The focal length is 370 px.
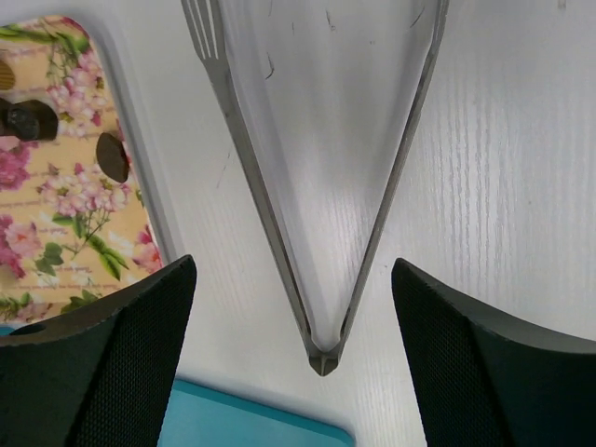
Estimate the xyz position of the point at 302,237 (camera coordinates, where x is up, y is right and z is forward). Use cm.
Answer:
(-0.9, 0.2, 24.8)

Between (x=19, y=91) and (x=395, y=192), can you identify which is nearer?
(x=395, y=192)

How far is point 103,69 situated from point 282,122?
114 mm

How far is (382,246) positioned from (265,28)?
0.149m

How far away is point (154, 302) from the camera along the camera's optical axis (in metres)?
0.107

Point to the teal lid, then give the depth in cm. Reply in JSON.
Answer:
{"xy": [241, 424], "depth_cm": 32.5}

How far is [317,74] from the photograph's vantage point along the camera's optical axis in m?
0.209

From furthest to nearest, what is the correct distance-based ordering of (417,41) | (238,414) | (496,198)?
(238,414)
(496,198)
(417,41)

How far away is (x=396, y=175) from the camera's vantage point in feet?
0.724

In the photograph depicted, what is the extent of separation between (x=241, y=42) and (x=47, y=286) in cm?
26.0

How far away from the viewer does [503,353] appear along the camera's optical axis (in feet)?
0.230

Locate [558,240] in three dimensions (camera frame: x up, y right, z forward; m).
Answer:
(-0.011, 0.155, 0.216)

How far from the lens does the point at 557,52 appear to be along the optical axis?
184 mm

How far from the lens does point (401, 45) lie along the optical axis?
19.6 centimetres

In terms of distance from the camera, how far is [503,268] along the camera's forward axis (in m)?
0.229

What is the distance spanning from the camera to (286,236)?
0.250 meters

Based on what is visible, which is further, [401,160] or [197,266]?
[197,266]

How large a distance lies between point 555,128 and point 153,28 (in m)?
0.237
